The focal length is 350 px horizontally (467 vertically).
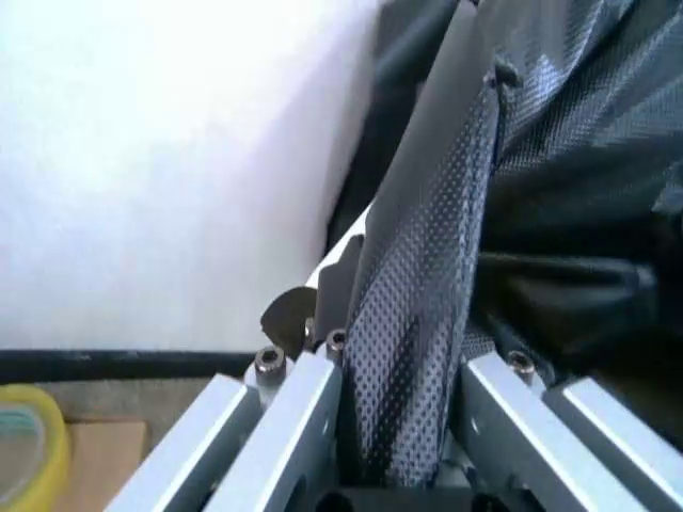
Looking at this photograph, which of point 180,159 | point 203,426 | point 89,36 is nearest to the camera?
point 203,426

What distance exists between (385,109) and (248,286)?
0.275 meters

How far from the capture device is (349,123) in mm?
375

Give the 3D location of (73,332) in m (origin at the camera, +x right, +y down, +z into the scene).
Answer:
(-0.362, 0.069, 0.463)

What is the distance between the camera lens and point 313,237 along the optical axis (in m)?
0.456

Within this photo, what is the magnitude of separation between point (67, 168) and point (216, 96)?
0.527 ft

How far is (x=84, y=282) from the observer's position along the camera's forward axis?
0.422m

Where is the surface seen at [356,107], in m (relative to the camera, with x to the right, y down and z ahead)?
(0.018, -0.125, 0.366)

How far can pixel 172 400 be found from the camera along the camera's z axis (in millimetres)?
539

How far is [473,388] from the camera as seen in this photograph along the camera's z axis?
8.3 cm

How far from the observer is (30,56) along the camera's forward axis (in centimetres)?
28.5

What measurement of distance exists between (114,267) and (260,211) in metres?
0.187

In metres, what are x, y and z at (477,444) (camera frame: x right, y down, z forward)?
(0.033, 0.033, 0.084)

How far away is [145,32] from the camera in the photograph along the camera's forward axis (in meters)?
0.292

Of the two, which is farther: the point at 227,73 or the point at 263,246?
the point at 263,246

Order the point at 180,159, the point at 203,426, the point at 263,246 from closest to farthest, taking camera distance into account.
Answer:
1. the point at 203,426
2. the point at 180,159
3. the point at 263,246

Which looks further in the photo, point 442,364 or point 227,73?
point 227,73

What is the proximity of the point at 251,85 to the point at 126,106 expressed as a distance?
117 mm

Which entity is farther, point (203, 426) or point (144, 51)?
point (144, 51)

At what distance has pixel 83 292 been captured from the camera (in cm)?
43.0

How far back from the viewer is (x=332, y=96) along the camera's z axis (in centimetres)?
35.5

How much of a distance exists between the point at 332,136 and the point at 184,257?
8.59 inches

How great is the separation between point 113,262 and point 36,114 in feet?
0.479
